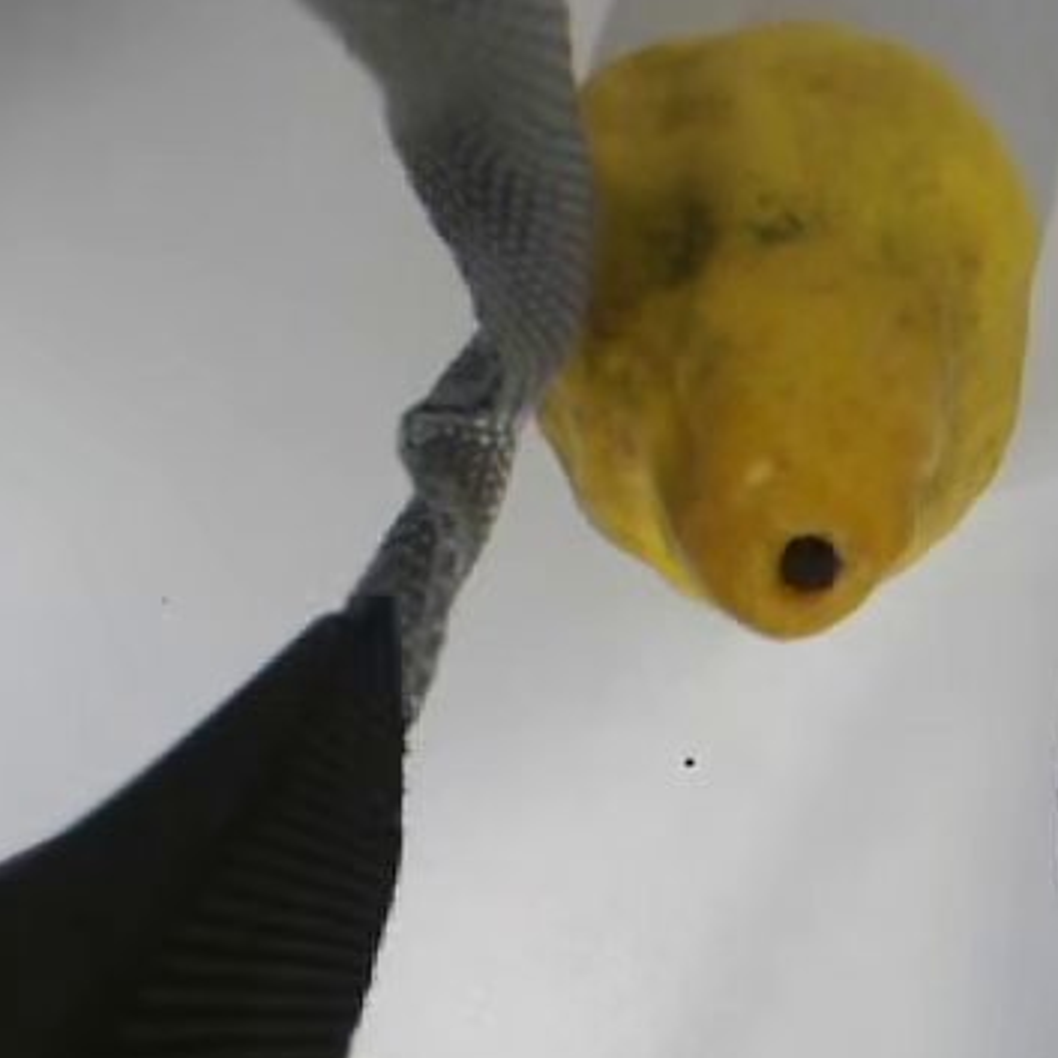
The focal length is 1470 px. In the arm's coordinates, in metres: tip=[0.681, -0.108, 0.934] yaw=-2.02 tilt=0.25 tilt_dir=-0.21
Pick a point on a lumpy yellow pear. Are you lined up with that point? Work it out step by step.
Lumpy yellow pear: pixel (780, 409)
Where the gripper would land: (739, 623)
Gap right in the picture ≈ 0.003 m
Gap up in the picture ≈ 0.021 m
Picture right, in the arm's axes = (cos(yaw), sin(yaw)) = (cos(-2.02), sin(-2.02)) = (-0.434, -0.901)
Picture up, in the arm's axes = (-sin(yaw), cos(yaw)) = (0.901, -0.434)
Move = gap right × picture right + gap up × picture up = 0.003 × (-0.434, -0.901) + 0.021 × (0.901, -0.434) = (0.018, -0.012) m
Target = tip + move = (0.681, -0.108) + (0.018, -0.012) = (0.699, -0.120) m
Length of the move = √(0.018² + (-0.012)²) = 0.022 m
Lined up (within 0.02 m)? 0.022 ≥ 0.02, so no
